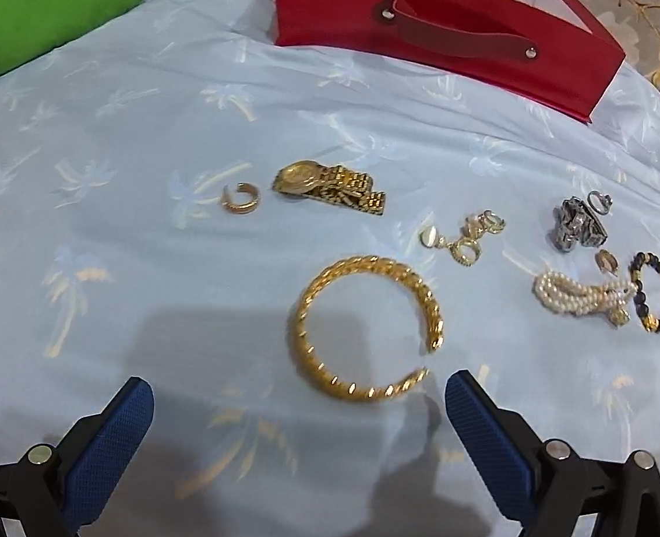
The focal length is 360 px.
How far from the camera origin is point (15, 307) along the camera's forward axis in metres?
0.120

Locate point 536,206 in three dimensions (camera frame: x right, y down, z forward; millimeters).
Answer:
(128, -38, 193)

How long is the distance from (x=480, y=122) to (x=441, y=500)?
0.796ft

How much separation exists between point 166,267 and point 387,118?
0.528 feet

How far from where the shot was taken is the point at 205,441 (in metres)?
0.107

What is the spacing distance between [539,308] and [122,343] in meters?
0.186

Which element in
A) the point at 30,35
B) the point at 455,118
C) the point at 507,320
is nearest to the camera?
the point at 507,320

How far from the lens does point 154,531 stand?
0.086m

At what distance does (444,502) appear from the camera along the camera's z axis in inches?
4.05

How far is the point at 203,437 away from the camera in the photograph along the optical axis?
108 mm

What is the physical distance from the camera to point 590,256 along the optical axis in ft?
0.580

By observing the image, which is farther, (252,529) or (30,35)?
(30,35)

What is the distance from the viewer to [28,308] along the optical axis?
0.122 metres

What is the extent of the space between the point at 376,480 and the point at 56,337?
5.48 inches

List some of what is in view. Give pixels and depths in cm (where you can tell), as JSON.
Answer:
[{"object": "small gold ring", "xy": [241, 197]}, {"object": "dark bead bracelet", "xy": [655, 292]}, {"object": "silver watch", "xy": [576, 231], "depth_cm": 16.4}, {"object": "blue sheet", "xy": [63, 301], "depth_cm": 12.7}, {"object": "gold watch", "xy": [328, 188], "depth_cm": 16.8}, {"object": "red box", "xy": [442, 45], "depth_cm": 22.9}]

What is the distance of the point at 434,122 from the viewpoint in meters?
0.223

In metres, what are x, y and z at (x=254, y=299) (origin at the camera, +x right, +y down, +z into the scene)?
(-0.030, 0.012, 0.140)

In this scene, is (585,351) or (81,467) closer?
(81,467)
